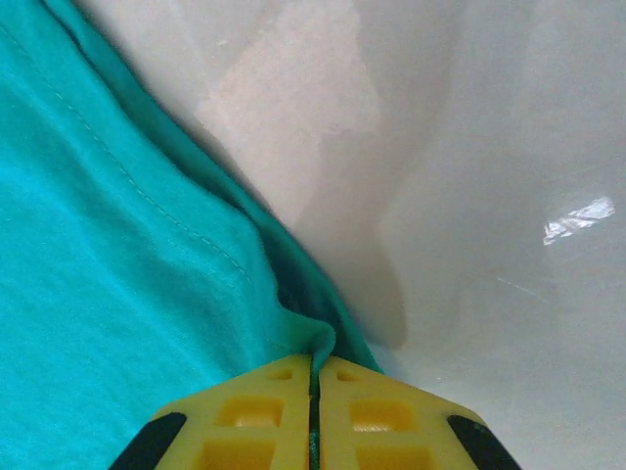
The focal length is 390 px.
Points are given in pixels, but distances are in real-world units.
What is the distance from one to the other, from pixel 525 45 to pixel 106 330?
5.04 inches

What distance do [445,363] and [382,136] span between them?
56 millimetres

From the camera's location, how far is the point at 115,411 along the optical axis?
13.5 cm

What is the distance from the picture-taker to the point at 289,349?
88mm

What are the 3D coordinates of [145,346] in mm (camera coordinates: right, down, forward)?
(-50, 34, 116)

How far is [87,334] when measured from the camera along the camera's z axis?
4.78 inches

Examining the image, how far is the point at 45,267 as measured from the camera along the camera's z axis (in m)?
0.112

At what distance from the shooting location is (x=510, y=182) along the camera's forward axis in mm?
70

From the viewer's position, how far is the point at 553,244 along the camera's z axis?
73mm

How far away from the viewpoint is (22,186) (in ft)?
0.321

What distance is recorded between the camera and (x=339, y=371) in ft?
0.262

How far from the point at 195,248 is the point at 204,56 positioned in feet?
0.139

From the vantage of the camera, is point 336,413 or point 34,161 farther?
point 34,161

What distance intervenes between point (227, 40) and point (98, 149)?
4.0 centimetres

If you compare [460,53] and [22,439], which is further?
[22,439]

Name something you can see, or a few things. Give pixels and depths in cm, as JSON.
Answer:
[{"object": "teal hem", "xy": [313, 338], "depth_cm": 8.5}]

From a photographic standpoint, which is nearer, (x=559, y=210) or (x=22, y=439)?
(x=559, y=210)

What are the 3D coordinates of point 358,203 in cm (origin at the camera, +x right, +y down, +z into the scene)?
(1.0, -0.7, 8.0)
